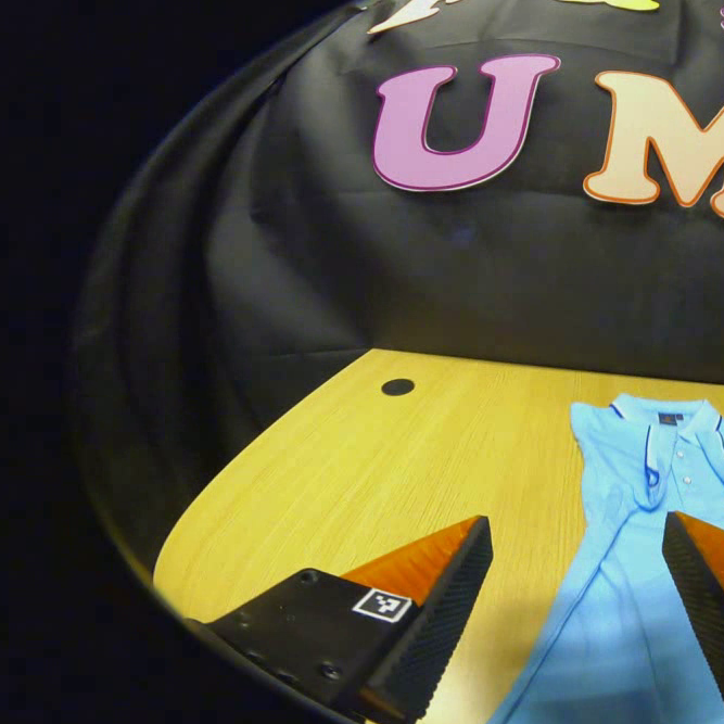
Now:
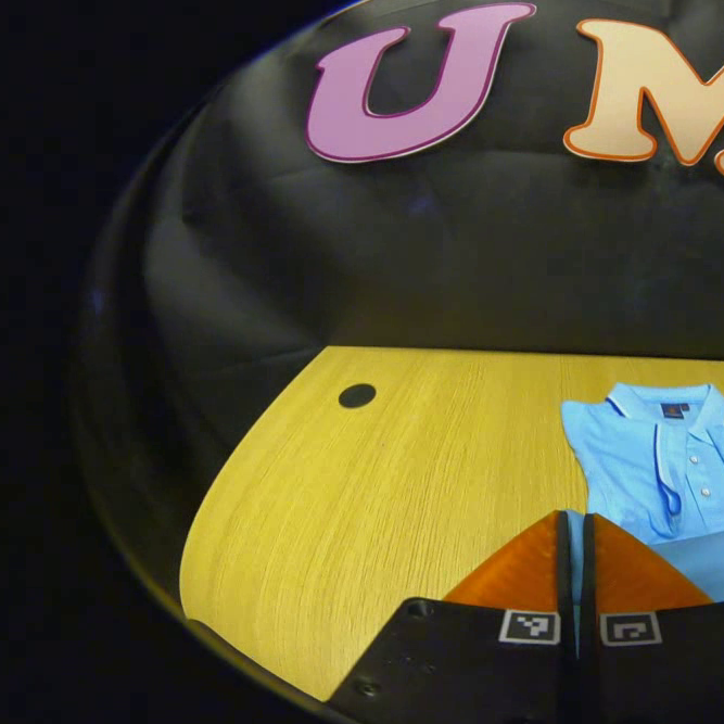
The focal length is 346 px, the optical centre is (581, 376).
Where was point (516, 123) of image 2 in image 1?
[546, 167]
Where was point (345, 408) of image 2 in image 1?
[386, 396]
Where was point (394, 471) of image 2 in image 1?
[421, 444]
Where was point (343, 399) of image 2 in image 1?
[385, 389]
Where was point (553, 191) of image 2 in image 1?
[575, 229]
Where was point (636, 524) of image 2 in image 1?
[618, 496]
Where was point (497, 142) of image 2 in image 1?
[531, 184]
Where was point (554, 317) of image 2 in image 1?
[572, 336]
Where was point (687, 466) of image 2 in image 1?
[673, 459]
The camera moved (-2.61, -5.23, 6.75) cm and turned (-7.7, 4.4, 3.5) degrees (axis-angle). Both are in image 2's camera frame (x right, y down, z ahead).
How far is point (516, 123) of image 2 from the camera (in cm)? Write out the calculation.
In image 1: (546, 167)
Lens distortion: too large to triangulate
Estimated depth ~ 28.5 cm
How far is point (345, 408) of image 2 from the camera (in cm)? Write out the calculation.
In image 1: (386, 396)
Lens distortion: too large to triangulate
Estimated depth ~ 35.5 cm
